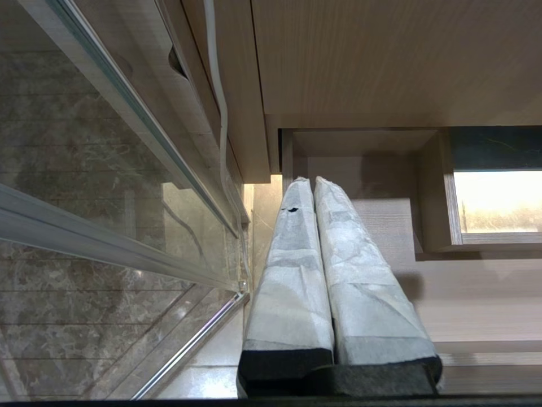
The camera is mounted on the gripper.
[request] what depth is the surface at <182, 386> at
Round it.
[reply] It's roughly 34 inches from the lens.
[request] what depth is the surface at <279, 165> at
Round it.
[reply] It's roughly 27 inches from the lens.
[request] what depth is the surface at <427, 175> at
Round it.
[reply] It's roughly 26 inches from the lens.
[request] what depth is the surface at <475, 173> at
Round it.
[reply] It's roughly 30 inches from the lens.
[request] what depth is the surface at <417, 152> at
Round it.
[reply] It's roughly 27 inches from the lens.
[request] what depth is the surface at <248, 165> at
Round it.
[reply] It's roughly 27 inches from the lens.
